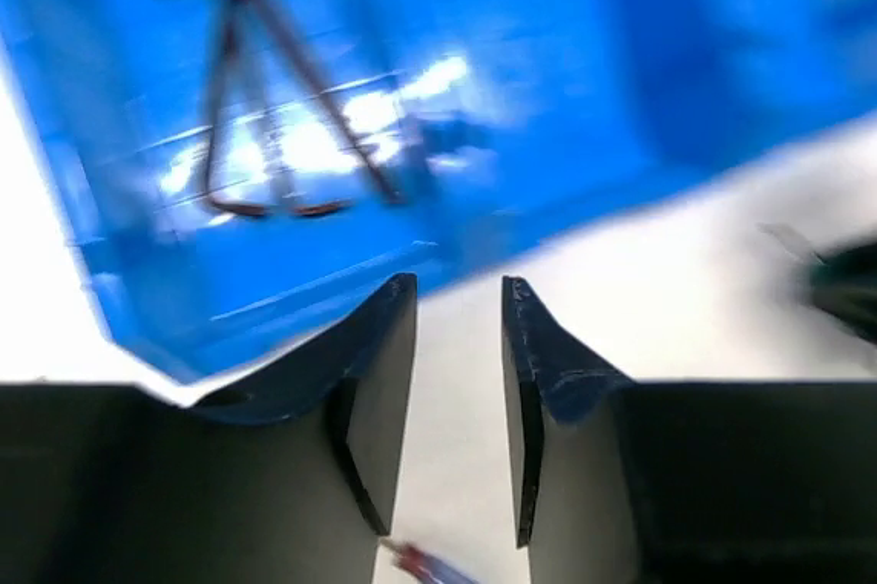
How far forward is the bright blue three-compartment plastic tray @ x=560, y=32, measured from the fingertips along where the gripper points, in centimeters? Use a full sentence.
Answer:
Projected onto the approach axis, the distance from the fingertips to the bright blue three-compartment plastic tray @ x=560, y=32 comes to 25.1 cm.
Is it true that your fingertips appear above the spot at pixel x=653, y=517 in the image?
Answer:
Yes.
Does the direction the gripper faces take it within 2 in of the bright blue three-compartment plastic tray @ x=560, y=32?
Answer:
No.
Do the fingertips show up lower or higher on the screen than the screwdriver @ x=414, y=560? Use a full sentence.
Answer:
In the shot, the fingertips appear higher than the screwdriver @ x=414, y=560.
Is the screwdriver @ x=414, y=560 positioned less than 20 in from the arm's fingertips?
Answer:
Yes.
